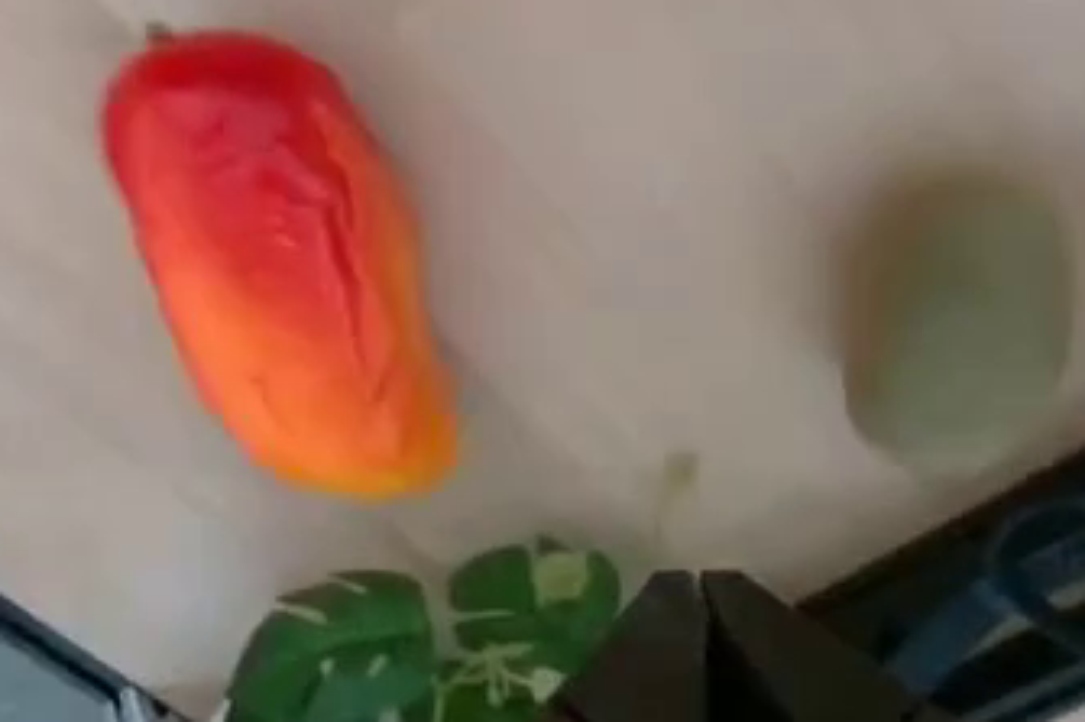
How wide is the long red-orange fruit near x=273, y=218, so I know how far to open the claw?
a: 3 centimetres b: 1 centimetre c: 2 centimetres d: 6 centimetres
d: 6 centimetres

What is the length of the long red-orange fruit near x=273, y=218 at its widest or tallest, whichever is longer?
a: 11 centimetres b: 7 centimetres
a: 11 centimetres

